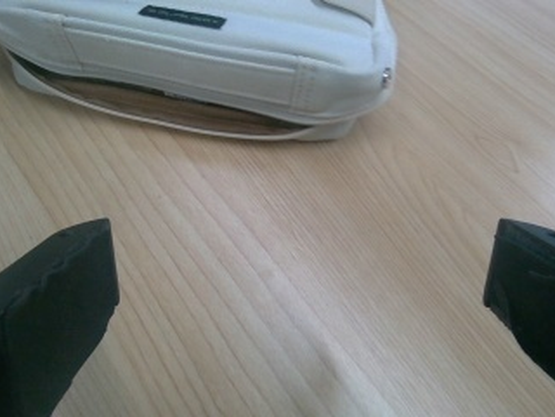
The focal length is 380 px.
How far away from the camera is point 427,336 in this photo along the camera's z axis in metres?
0.172

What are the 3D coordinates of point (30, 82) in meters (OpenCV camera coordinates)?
(-0.139, -0.071, 0.206)

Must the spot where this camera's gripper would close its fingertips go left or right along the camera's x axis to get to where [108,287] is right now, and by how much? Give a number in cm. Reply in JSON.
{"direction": "left", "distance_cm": 4.2}

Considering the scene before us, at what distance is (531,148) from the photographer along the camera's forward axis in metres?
0.235

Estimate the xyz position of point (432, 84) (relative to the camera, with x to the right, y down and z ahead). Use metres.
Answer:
(0.103, -0.083, 0.254)

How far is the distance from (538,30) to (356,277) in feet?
0.863

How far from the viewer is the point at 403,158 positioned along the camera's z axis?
0.220m

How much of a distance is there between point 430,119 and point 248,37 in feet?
0.421

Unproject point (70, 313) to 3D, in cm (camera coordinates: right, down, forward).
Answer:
(-3.8, 1.9, 6.7)

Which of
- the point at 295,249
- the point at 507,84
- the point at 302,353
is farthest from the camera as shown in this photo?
the point at 507,84

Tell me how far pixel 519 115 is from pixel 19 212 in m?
0.297

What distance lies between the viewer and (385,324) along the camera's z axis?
6.77 inches

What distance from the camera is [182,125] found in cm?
20.7

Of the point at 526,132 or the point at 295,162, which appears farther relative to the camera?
the point at 526,132

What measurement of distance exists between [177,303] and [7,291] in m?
0.114

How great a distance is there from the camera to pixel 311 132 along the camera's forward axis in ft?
0.704

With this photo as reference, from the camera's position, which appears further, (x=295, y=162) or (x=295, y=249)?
(x=295, y=162)

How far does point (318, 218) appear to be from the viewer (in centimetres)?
19.5

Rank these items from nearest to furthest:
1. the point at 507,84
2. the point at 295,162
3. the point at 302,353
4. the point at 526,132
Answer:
the point at 302,353 → the point at 295,162 → the point at 526,132 → the point at 507,84

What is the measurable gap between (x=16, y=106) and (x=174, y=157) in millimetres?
97

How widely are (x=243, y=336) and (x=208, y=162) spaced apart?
0.093 meters

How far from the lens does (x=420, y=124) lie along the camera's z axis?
23.5cm

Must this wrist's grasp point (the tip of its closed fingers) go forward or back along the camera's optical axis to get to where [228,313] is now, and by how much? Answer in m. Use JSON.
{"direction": "forward", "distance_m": 0.054}

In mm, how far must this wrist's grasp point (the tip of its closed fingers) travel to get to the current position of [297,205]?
85

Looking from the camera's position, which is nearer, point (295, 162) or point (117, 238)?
point (117, 238)

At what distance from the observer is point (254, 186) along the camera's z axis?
0.199 meters

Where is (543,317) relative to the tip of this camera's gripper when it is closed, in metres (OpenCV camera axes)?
(0.046, 0.015, -0.038)
